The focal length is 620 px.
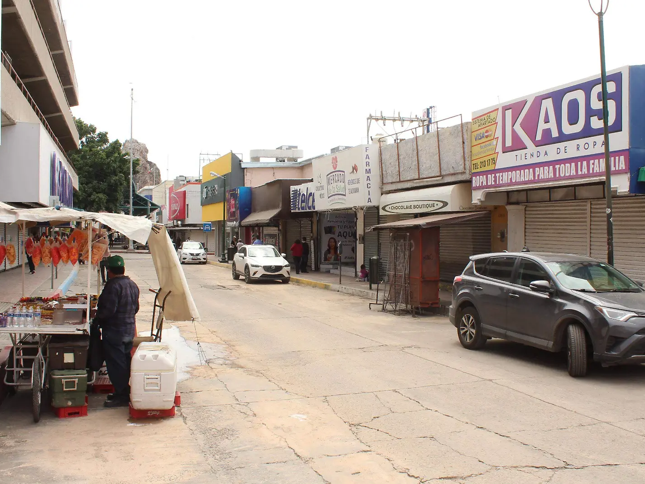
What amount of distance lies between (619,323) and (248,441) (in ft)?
17.3

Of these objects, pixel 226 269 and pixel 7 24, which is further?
pixel 226 269

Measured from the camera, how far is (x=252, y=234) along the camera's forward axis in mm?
43617

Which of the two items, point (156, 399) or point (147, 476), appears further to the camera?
point (156, 399)

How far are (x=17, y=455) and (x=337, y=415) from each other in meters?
3.19

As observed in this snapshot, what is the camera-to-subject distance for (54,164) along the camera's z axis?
20603 millimetres

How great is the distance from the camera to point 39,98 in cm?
2744

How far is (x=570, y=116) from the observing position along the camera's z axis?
1386 cm

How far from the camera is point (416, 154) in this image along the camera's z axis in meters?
20.5

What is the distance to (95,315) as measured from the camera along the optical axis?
299 inches

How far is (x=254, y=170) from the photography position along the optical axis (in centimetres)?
4863

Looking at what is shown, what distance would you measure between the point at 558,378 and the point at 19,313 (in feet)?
23.2

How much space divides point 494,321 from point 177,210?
6249cm

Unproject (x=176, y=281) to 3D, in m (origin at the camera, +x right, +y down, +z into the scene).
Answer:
(-1.92, 0.52, 8.26)

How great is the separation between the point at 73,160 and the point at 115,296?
50002 mm

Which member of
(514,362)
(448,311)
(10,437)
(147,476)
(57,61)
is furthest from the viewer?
(57,61)

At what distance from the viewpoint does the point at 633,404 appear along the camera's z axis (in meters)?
7.36

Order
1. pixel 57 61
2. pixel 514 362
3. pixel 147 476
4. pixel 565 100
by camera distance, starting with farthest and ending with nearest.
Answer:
pixel 57 61, pixel 565 100, pixel 514 362, pixel 147 476

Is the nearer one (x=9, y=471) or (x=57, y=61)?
(x=9, y=471)

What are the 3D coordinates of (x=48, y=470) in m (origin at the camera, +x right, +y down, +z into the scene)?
(-2.33, 1.94, 5.37)

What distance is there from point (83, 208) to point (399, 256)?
42297mm

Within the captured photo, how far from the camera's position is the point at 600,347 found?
8.42 meters

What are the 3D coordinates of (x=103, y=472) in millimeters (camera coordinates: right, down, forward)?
(-1852, 1949, 5318)
